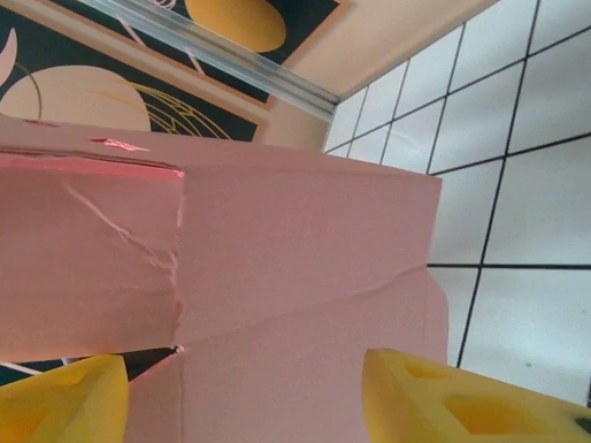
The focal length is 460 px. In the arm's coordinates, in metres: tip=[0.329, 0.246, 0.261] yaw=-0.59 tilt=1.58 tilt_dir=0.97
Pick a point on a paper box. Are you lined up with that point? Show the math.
Paper box: at (78, 241)
Spot straight below the gripper: (243, 376)
Gap right in the picture ≈ 0.008 m, ignoring height (the point only appears left of the landing spot because of the viewpoint)
Gap up in the picture ≈ 0.010 m
Picture right, in the arm's axes = (cos(yaw), sin(yaw)) = (cos(-0.59), sin(-0.59)) = (0.831, -0.556)
Picture up, in the arm's axes = (-sin(yaw), cos(yaw)) = (0.556, 0.831)
Move = gap right × picture right + gap up × picture up = 0.008 × (0.831, -0.556) + 0.010 × (0.556, 0.831) = (0.012, 0.004) m
New position = tip + move = (0.329, 0.246) + (0.012, 0.004) = (0.341, 0.250) m
Length of the move = √(0.012² + 0.004²) = 0.013 m
Lined up (within 0.02 m)? 0.013 < 0.02, so yes
